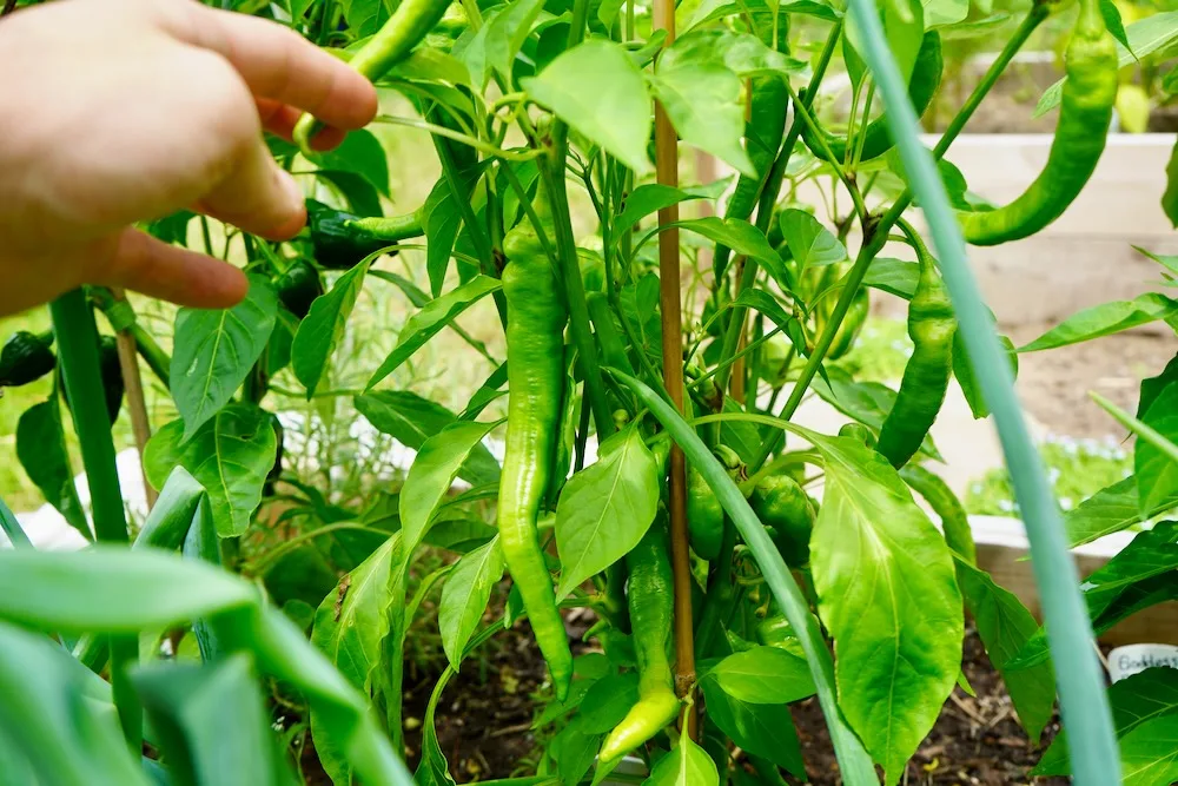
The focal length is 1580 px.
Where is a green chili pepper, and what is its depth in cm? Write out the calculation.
Position in the image: (534, 429)
Edges: (537, 192), (558, 698)
Span in pixels = sqrt((558 - 537)**2 + (698 - 192)**2) = 506 px
Physical span ~ 19.3 cm
Distance from the camera = focal length * physical span / span in pixels = 1580 * 19.3 / 506 = 60.3 cm
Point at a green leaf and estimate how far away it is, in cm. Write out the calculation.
Position in the image: (1006, 644)
Edges: (959, 559), (1041, 733)
Span in pixels = sqrt((1041 - 959)**2 + (733 - 559)**2) = 192 px
Physical span ~ 8.7 cm
Distance from the camera = focal length * physical span / span in pixels = 1580 * 8.7 / 192 = 71.6 cm
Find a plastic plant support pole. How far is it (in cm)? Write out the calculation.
Position in the image: (99, 473)
Edges: (71, 292), (138, 752)
Span in pixels = sqrt((138 - 71)**2 + (752 - 292)**2) = 465 px
Physical span ~ 15.0 cm
Distance from the camera = focal length * physical span / span in pixels = 1580 * 15.0 / 465 = 51.0 cm
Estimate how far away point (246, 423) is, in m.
0.79
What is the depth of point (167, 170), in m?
0.46
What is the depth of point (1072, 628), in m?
0.41
